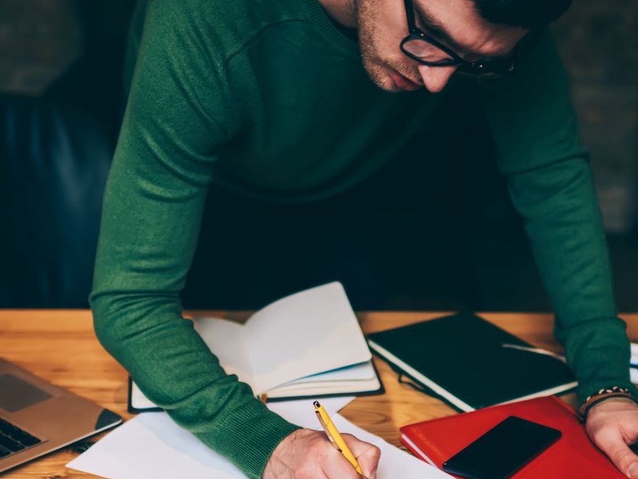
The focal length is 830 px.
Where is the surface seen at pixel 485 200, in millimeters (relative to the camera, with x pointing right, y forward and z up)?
(586, 2921, 137)

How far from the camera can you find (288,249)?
1.64 meters

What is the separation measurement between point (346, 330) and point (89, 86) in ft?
7.35

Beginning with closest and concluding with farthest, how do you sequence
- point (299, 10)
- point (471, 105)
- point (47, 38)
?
point (299, 10), point (471, 105), point (47, 38)

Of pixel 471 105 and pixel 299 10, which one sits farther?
pixel 471 105

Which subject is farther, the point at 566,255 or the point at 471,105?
the point at 471,105

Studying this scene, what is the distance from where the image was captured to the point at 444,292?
124 inches

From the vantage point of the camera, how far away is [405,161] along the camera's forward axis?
108 inches

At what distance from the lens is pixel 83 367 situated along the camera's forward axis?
1218 mm

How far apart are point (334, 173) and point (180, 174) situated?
0.43 meters

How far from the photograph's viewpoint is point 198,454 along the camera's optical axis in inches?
39.7

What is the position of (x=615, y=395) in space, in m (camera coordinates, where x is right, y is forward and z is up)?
(0.38, 1.04, -0.20)

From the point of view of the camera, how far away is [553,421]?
3.38ft

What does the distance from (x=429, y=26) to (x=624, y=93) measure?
2.79 metres

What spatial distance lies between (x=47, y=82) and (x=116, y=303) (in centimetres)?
283

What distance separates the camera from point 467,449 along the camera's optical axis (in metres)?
0.96

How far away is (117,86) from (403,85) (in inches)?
91.0

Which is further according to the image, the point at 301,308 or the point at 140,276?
the point at 301,308

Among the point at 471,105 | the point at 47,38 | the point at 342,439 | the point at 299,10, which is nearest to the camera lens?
the point at 342,439

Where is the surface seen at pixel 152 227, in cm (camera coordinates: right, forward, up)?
(-20, 101, 1)

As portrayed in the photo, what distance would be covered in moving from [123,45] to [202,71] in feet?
8.70

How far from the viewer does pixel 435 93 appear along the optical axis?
3.87 ft

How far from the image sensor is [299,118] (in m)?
1.20
